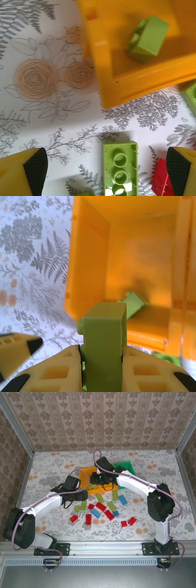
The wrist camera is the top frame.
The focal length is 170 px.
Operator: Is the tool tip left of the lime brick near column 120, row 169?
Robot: yes
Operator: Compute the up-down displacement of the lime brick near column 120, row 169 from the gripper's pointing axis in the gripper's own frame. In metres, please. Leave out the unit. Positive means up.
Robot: -0.06
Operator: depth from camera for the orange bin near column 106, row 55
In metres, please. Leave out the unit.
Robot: 0.10
